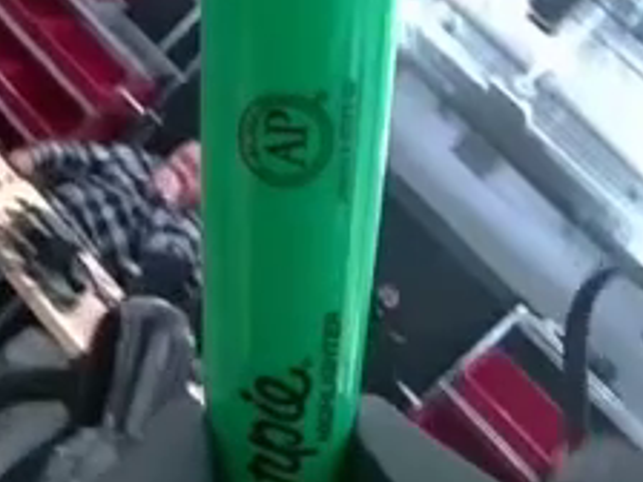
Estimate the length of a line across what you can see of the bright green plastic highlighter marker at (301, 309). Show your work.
Physical span: about 1.5 cm
Endpoints: (205, 309), (365, 309)
Apparent span = 365 - 205 = 160 px
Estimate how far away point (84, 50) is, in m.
5.07
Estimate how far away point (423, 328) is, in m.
4.51
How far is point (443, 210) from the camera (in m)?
4.61
